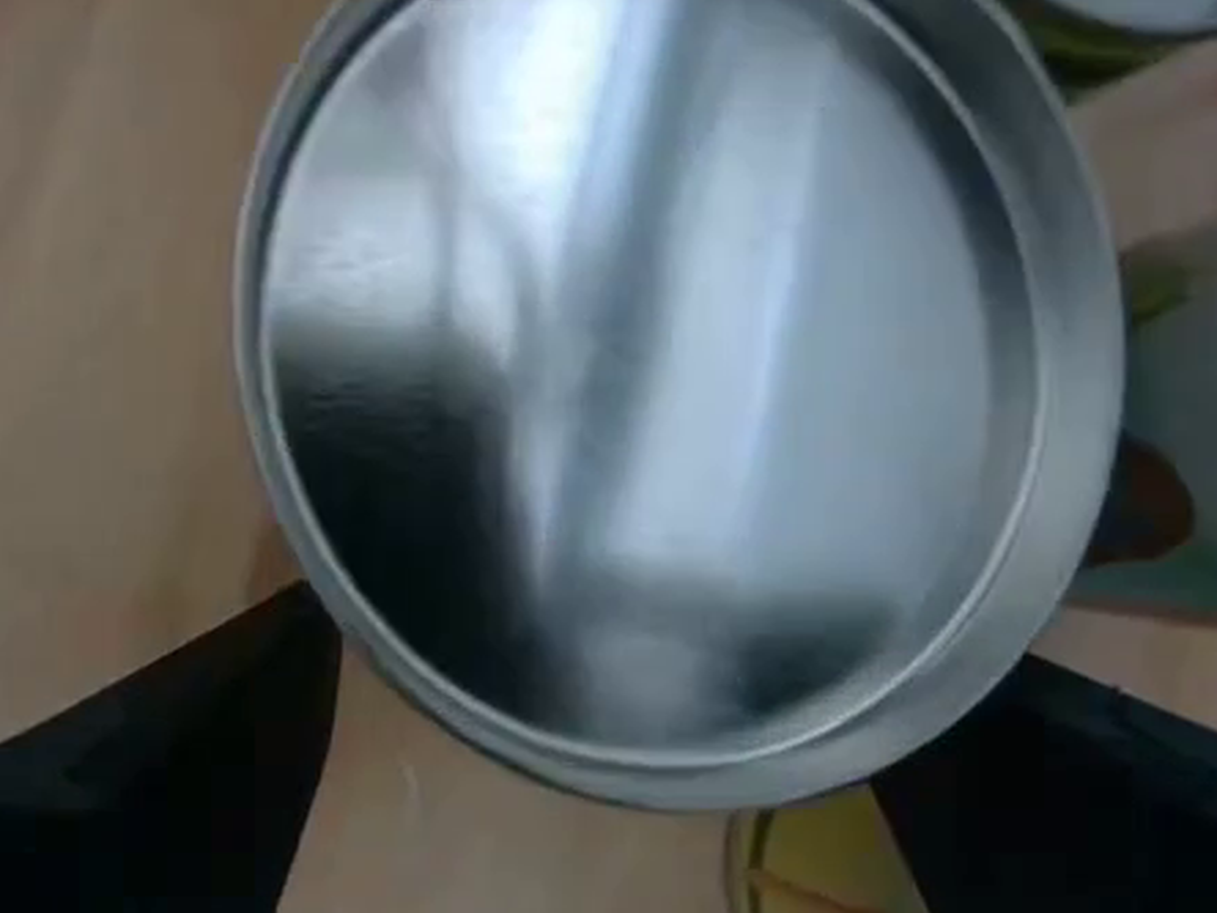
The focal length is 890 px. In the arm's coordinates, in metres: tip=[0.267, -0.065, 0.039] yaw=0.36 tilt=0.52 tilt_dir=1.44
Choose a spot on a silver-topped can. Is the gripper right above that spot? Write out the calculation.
Silver-topped can: pixel (670, 387)
Spot straight below the gripper: (606, 632)
Offset right in the image ≈ -0.005 m, after correcting for the viewing angle (in raw pixels, the point is right of the landing spot)
Offset up in the image ≈ 0.023 m
Image right, in the arm's axes = (cos(yaw), sin(yaw)) = (cos(0.36), sin(0.36)) = (0.936, 0.352)
Image up, in the arm's axes = (-sin(yaw), cos(yaw)) = (-0.352, 0.936)
Move = offset right × image right + offset up × image up = -0.005 × (0.936, 0.352) + 0.023 × (-0.352, 0.936) = (-0.013, 0.020) m
Goal = tip + move = (0.267, -0.065) + (-0.013, 0.020) = (0.254, -0.045) m
Length of the move = √((-0.013)² + 0.020²) = 0.024 m
Lined up (within 0.02 m)? 0.024 ≥ 0.02, so no
